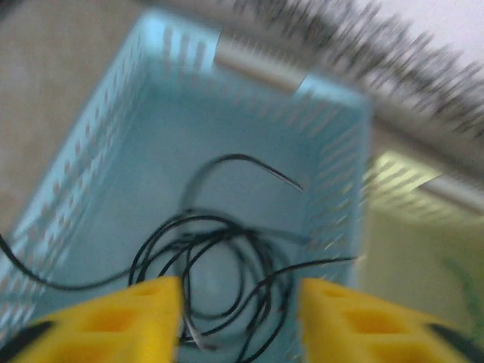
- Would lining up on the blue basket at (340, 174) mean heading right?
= Yep.
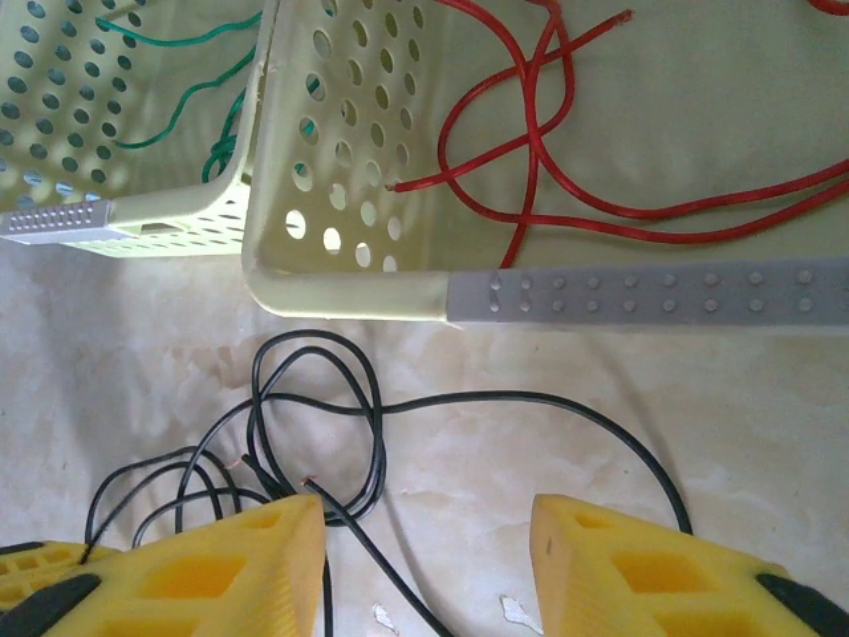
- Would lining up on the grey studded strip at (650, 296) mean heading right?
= Yep.
